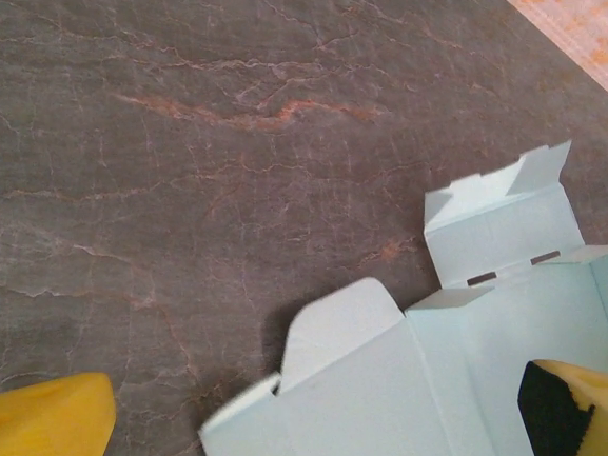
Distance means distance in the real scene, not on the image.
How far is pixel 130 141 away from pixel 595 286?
303 mm

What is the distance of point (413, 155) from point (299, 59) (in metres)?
0.111

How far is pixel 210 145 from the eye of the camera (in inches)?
9.01

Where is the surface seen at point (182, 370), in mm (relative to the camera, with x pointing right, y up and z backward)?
(-57, -67, -195)

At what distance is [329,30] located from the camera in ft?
0.981

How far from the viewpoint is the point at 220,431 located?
0.639 feet

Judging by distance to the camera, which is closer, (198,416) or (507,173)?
(198,416)

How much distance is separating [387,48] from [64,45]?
9.03 inches

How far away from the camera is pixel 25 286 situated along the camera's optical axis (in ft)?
0.560

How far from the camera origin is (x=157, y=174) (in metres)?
0.210

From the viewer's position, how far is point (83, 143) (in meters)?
0.195

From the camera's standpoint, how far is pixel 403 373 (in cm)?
25.3

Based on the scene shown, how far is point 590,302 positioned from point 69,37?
34.8 cm

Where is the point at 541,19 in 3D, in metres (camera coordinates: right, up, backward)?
(0.278, 0.245, -0.478)

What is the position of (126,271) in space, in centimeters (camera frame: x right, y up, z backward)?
(-8.2, -2.0, -19.2)

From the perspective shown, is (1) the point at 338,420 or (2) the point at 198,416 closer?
(2) the point at 198,416

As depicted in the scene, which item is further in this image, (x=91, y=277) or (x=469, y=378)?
(x=469, y=378)

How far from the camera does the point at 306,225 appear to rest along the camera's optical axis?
0.818 ft

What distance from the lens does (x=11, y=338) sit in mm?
164

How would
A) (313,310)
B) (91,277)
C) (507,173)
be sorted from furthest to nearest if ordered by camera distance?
(507,173), (313,310), (91,277)

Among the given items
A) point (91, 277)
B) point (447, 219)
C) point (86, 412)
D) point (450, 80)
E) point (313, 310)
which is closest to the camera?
point (86, 412)

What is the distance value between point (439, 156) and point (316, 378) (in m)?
0.205

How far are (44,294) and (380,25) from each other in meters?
0.301
